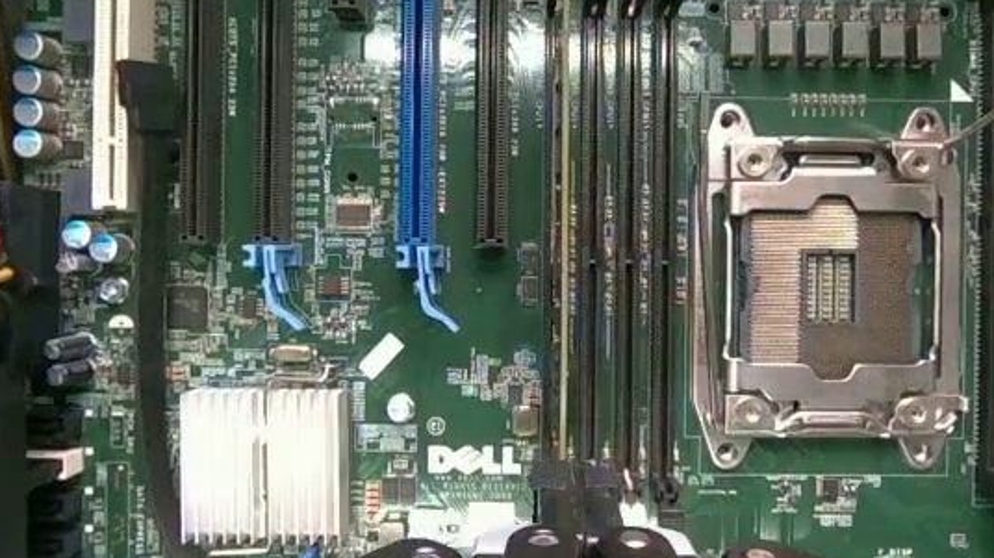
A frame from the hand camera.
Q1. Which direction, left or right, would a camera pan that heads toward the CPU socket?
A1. right

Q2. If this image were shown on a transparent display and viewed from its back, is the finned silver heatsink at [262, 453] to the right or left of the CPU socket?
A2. right

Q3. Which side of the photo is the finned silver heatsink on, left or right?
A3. left

